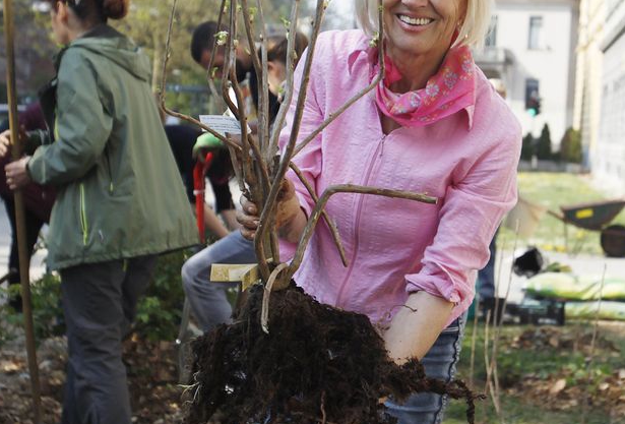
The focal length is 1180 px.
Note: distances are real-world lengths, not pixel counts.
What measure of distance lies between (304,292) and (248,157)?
0.30m

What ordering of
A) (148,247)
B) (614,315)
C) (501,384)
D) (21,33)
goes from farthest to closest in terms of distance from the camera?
(21,33)
(614,315)
(501,384)
(148,247)

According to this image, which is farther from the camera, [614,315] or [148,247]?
[614,315]

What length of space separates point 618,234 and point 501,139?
32.9ft

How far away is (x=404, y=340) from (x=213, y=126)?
605mm

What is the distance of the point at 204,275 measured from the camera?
18.1 feet

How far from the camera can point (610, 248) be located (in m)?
14.6

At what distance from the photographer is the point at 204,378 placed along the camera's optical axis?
237cm

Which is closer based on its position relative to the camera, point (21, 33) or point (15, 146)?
point (15, 146)

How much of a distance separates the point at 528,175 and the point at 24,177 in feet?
128

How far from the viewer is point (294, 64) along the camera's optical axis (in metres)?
2.42

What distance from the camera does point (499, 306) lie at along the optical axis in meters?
8.72

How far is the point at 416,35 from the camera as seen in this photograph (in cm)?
264

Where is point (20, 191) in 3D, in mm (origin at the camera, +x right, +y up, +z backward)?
(-1147, 80, -4624)

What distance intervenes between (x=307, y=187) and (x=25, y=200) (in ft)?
14.6

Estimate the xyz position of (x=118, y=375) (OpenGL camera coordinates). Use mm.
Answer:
(-742, -625, -4514)

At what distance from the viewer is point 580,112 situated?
5141cm

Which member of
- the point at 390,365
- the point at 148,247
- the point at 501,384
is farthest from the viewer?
the point at 501,384

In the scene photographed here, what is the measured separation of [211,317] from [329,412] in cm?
334

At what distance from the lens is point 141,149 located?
449cm

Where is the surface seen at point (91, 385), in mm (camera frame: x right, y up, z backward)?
(-832, -656, -4455)

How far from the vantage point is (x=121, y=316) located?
4569 mm
